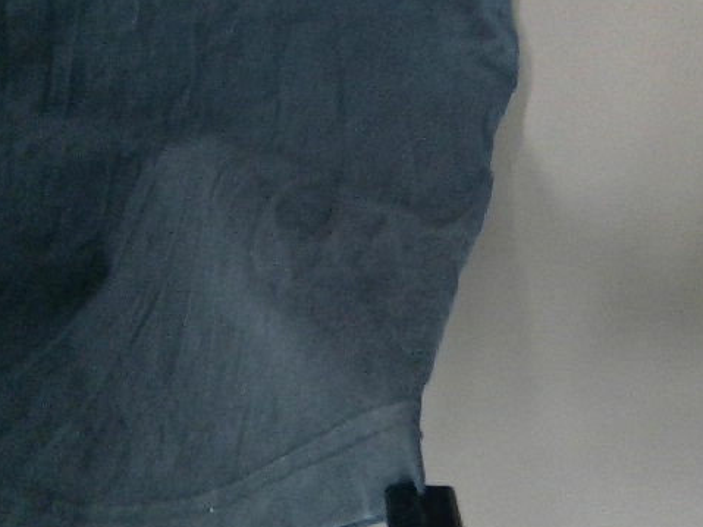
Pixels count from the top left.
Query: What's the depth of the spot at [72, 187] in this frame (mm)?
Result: 365 millimeters
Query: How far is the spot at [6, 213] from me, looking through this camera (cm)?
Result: 36.6 centimeters
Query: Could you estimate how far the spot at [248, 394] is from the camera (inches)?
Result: 13.0 inches
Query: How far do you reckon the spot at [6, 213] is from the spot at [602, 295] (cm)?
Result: 32.4 centimeters
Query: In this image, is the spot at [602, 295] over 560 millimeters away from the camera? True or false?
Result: False
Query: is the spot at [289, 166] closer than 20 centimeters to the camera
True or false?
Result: False
